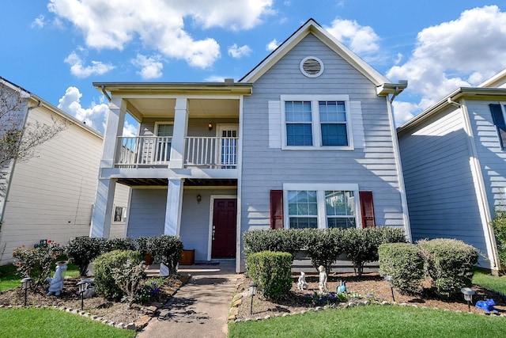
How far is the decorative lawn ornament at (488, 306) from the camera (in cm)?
410.5
